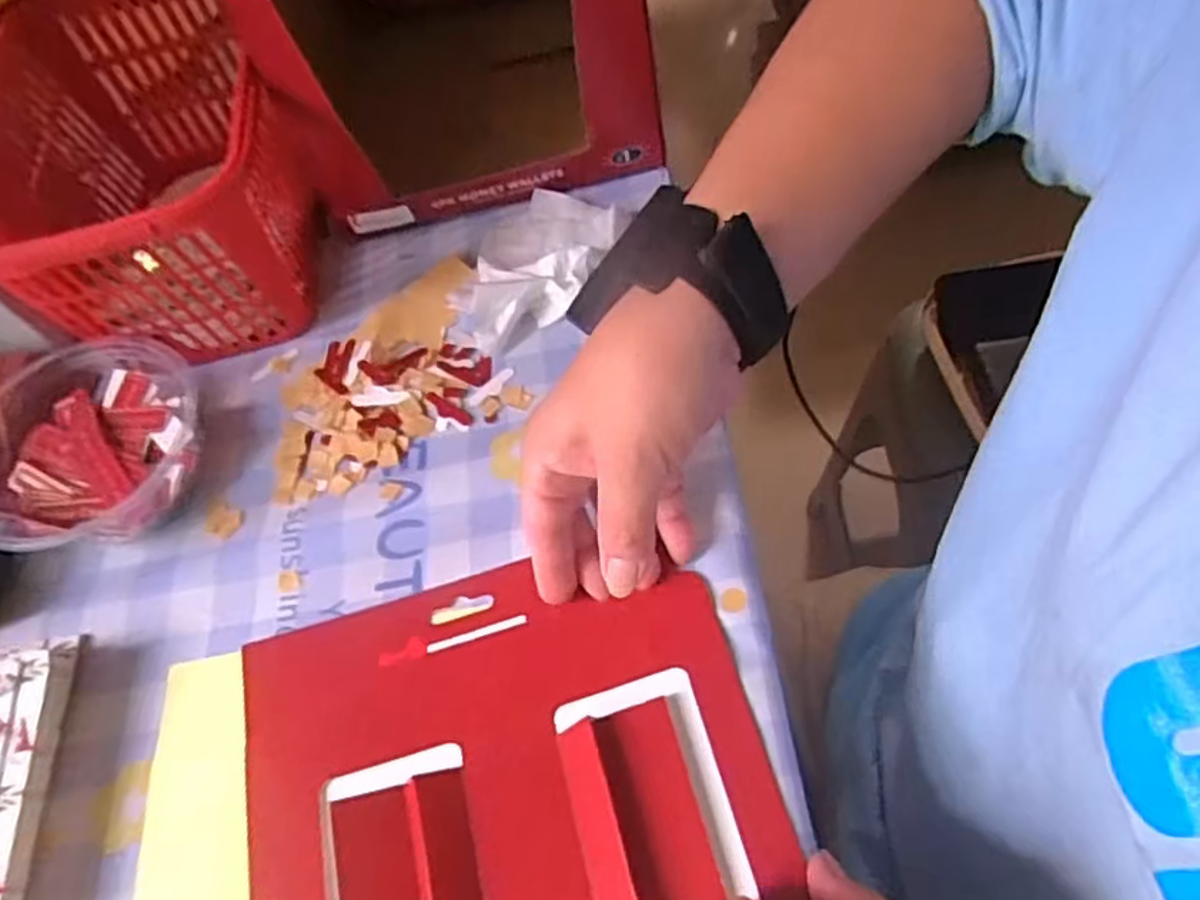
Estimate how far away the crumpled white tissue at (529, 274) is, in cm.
45.5
